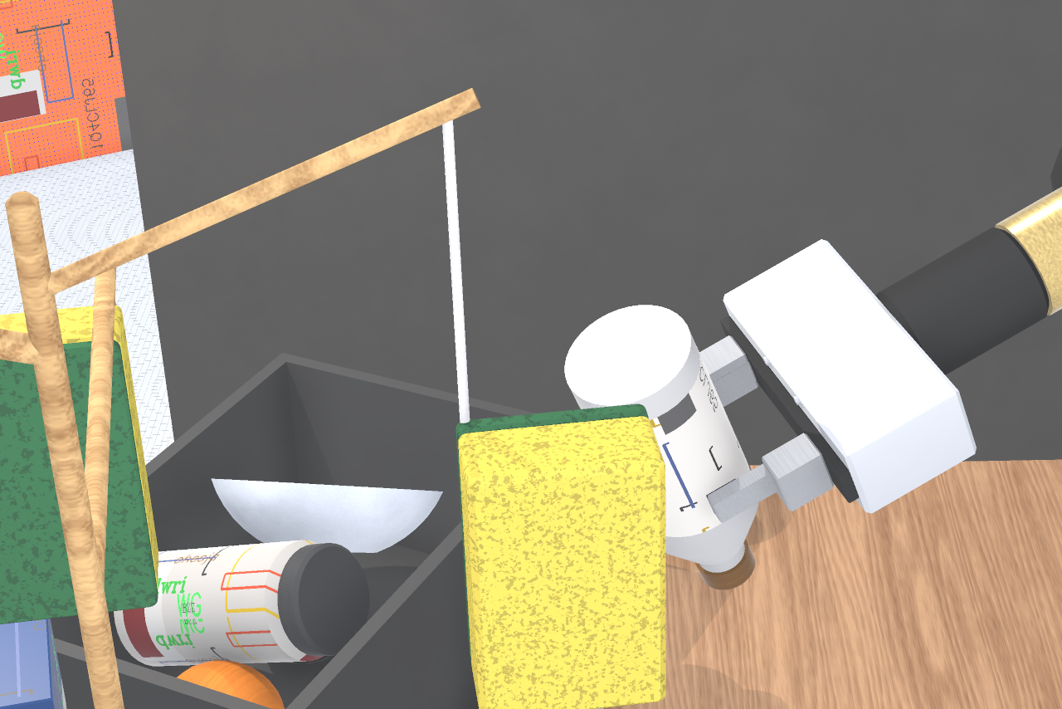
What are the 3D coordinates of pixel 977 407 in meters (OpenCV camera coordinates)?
(0.360, 0.042, 1.643)

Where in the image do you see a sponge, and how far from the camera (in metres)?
(564, 558), 0.573 metres

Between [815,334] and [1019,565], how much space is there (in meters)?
0.31

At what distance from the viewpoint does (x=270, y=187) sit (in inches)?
21.20

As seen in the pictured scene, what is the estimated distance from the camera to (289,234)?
157.7 cm

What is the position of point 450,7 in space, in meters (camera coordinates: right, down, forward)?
(-0.058, -0.252, 1.484)

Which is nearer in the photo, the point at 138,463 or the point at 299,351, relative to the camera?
the point at 138,463

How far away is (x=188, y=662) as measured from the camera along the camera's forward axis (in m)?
1.11

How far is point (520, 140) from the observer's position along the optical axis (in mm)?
1535

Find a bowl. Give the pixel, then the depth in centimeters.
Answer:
[326, 512], 111.0 centimeters

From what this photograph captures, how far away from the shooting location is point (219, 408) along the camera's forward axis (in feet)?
3.98

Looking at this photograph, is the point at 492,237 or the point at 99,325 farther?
the point at 492,237

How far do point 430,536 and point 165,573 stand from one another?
0.21 meters

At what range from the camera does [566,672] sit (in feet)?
1.95

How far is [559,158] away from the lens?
1.54 m

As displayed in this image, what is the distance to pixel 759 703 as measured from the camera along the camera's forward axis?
1.15 meters

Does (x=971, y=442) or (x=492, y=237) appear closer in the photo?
(x=971, y=442)

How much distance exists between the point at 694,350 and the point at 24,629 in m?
0.33

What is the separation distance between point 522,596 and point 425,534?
69.7 centimetres
